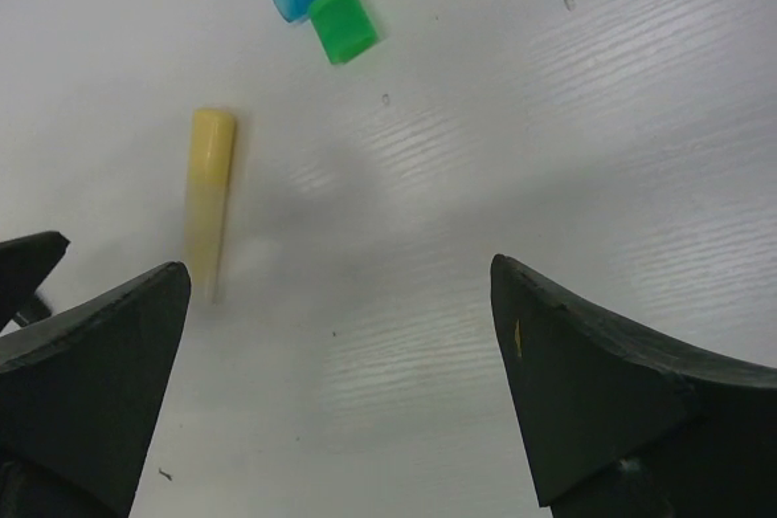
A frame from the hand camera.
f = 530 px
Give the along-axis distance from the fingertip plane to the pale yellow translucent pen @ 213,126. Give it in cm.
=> Approx. 13.3 centimetres.
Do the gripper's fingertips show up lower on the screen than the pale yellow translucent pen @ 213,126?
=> Yes.
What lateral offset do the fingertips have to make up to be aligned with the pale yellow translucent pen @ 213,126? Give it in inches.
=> I'd say 2.8 inches left.
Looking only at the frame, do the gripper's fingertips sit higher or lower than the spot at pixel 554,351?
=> The gripper's fingertips are higher in the frame.
